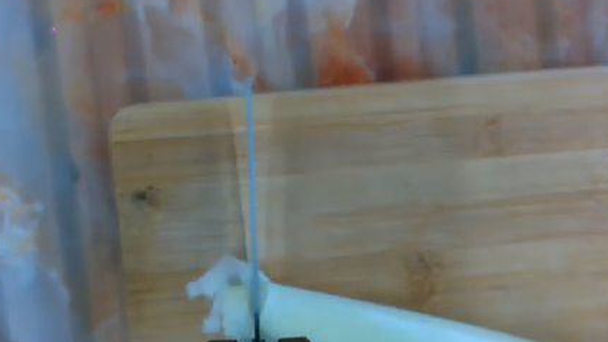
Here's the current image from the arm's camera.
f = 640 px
* **distance from the point at (548, 302) to the wooden board at (488, 188) (inches):** 2.4
* **the blade at (252, 202) distance from viewpoint (inches):** 11.6
